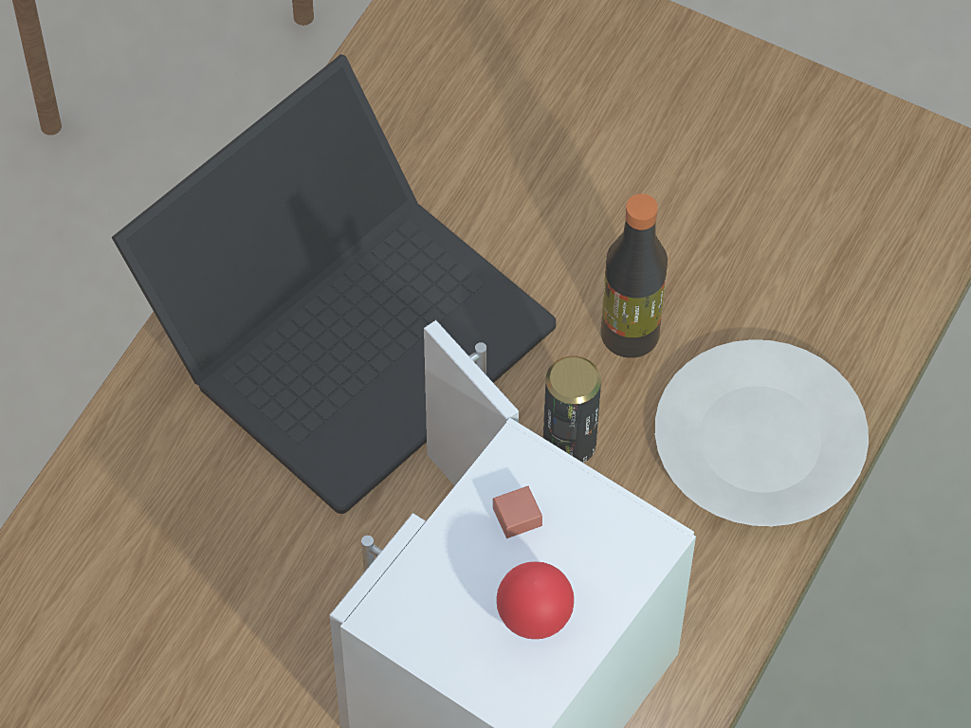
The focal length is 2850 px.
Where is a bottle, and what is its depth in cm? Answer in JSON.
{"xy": [634, 282], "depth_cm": 276.5}
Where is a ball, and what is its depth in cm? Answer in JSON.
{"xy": [535, 600], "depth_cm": 240.4}
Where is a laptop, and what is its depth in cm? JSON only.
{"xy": [320, 288], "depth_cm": 291.2}
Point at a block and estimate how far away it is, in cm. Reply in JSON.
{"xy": [517, 512], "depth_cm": 249.4}
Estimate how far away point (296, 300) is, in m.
2.902
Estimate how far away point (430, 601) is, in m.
2.474
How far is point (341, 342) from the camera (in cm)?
287.9
